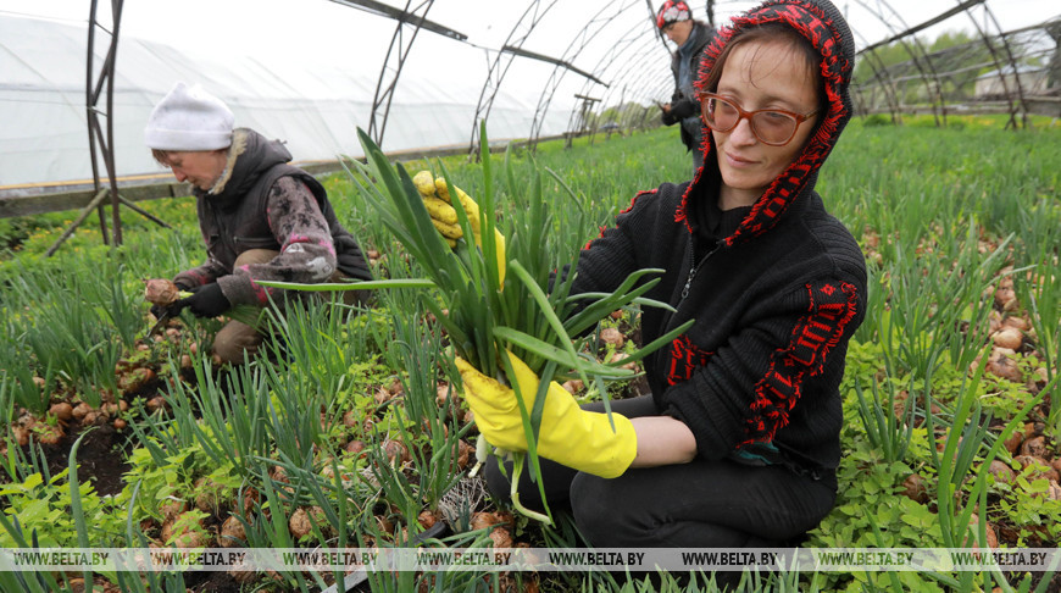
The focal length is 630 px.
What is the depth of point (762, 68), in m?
0.833
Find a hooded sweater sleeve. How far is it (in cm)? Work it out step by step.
Location: (771, 371)
Edges: (695, 434), (864, 295)
Apparent size = √((864 - 695)² + (434 - 295)²) = 219 px
Actual size ≈ 31.0 cm
Depth = focal length · actual size / apparent size = 630 · 31.0 / 219 = 89.2 cm
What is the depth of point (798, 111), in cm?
84.6
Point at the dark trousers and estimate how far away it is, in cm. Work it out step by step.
Location: (678, 500)
Edges: (488, 486), (829, 508)
Apparent size = √((829 - 488)² + (508 - 486)²) = 342 px
Actual size ≈ 53.8 cm
Depth = focal length · actual size / apparent size = 630 · 53.8 / 342 = 99.1 cm
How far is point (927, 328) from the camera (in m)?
1.181
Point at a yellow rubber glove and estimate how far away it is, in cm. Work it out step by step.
Location: (556, 422)
Edges: (461, 378), (633, 459)
Apparent size = √((633 - 461)² + (459 - 378)²) = 190 px
Actual size ≈ 23.8 cm
Depth = focal length · actual size / apparent size = 630 · 23.8 / 190 = 78.9 cm
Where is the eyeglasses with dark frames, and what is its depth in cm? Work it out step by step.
Location: (759, 118)
Edges: (700, 109), (798, 128)
Apparent size = √((798 - 700)² + (128 - 109)²) = 100 px
Actual size ≈ 13.5 cm
Depth = focal length · actual size / apparent size = 630 · 13.5 / 100 = 85.0 cm
